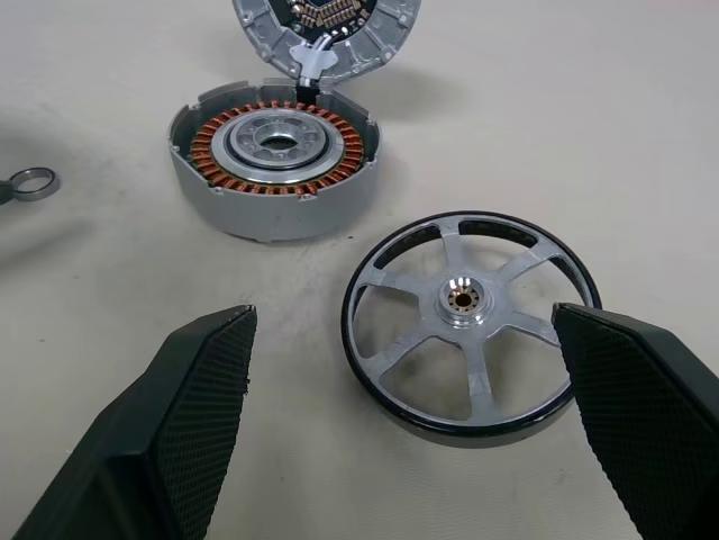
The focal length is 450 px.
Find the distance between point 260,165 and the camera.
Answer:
19.0 cm
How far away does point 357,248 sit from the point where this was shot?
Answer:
19.5 cm
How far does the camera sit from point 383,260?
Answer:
17.2 cm
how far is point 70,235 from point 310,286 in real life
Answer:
10.4 cm
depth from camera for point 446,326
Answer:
14.1 cm
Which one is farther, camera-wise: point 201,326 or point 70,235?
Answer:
point 70,235
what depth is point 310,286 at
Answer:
18.0 cm
